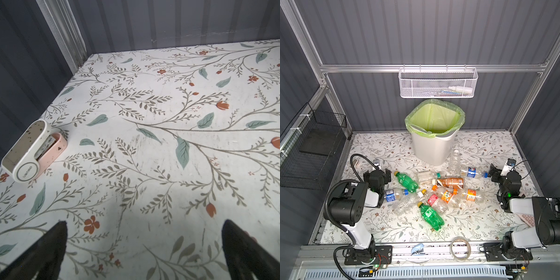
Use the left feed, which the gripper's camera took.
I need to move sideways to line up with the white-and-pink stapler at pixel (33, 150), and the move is 118 mm left.
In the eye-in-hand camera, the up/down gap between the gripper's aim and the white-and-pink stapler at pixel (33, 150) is 2 mm up.
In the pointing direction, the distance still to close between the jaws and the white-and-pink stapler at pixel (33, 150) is 87 mm.
